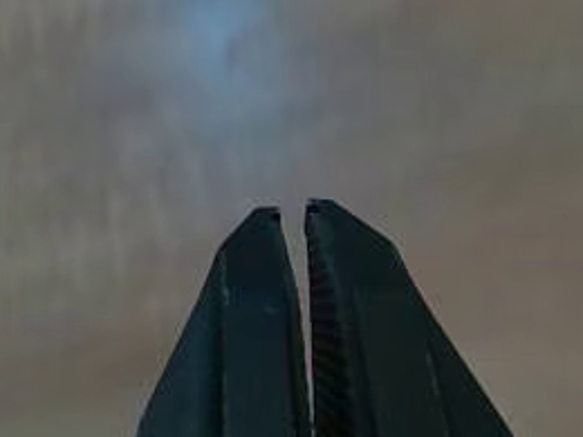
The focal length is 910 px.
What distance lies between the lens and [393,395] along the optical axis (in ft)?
0.254

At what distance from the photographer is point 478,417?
0.259 ft

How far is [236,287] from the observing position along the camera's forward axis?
0.089 m

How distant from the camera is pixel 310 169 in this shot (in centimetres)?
23.9

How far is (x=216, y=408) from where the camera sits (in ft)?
0.246

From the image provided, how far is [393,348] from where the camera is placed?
81 millimetres

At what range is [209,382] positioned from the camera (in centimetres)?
7.8
